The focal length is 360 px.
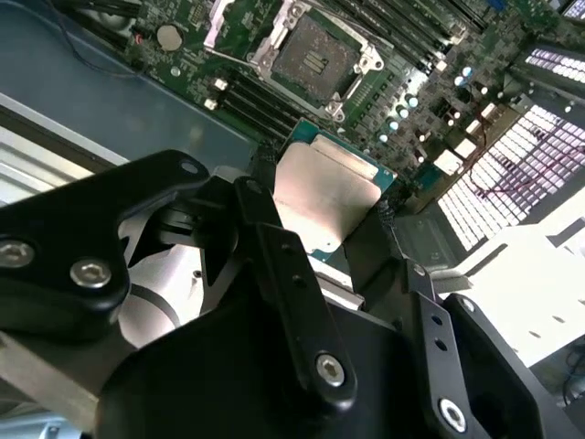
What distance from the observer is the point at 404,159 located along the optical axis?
0.36 metres

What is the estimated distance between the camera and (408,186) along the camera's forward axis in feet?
1.23

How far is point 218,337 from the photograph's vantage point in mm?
68

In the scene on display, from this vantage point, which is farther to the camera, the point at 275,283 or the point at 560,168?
the point at 560,168

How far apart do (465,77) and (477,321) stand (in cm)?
27.9

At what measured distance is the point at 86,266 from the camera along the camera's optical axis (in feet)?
0.21

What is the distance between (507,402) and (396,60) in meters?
0.29

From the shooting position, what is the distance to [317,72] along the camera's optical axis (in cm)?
31.6

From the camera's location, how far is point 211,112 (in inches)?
13.22

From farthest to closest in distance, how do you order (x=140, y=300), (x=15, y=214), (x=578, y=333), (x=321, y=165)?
(x=578, y=333) → (x=140, y=300) → (x=321, y=165) → (x=15, y=214)

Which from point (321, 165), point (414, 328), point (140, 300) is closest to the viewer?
point (414, 328)

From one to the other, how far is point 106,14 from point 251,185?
0.973 ft

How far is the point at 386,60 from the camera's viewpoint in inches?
12.23

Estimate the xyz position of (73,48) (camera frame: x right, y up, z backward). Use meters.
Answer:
(-0.185, 0.144, -0.305)

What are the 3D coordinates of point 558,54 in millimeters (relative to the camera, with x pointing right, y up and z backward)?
(199, 122, -267)

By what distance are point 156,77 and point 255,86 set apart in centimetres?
8.9

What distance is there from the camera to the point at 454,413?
0.221ft

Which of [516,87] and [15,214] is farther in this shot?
[516,87]

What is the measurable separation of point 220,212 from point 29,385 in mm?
58

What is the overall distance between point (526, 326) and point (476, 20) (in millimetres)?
436

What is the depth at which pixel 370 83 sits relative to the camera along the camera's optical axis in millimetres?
321

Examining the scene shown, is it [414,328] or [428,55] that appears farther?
[428,55]

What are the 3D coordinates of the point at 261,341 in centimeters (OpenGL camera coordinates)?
(-0.6, -2.4, -7.1)
